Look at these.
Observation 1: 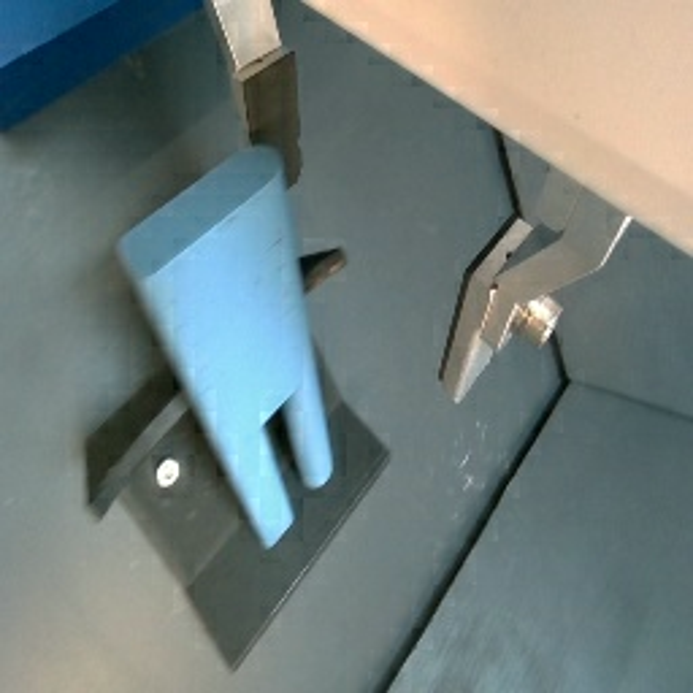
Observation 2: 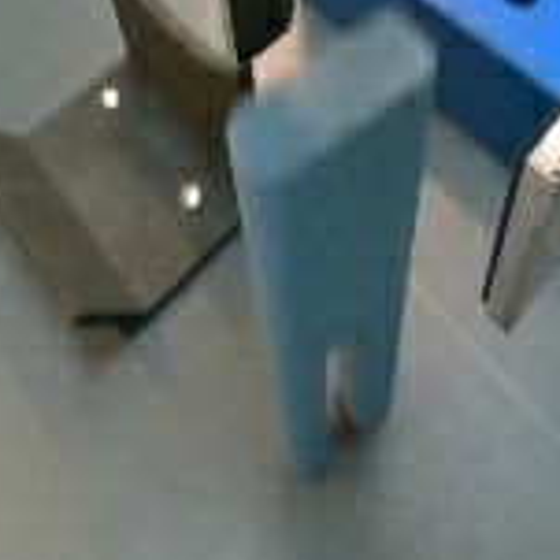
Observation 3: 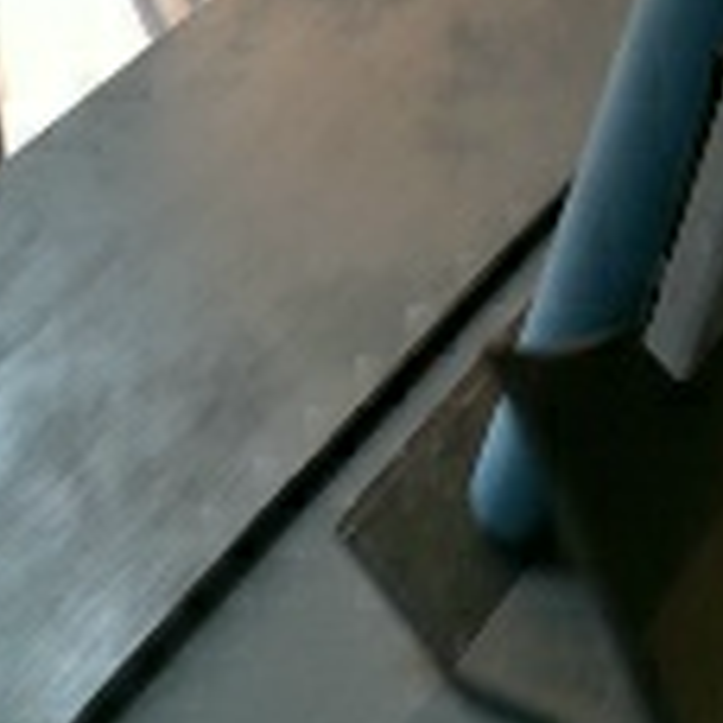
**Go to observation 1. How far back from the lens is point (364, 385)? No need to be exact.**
Roughly 0.28 m from the viewpoint.

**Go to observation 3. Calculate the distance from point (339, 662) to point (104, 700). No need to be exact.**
0.11 m

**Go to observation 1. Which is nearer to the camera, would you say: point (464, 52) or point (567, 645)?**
Closer: point (464, 52)

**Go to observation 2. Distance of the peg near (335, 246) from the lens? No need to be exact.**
Somewhere near 0.15 m.

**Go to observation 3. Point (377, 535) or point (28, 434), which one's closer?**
The nearer one is point (377, 535).

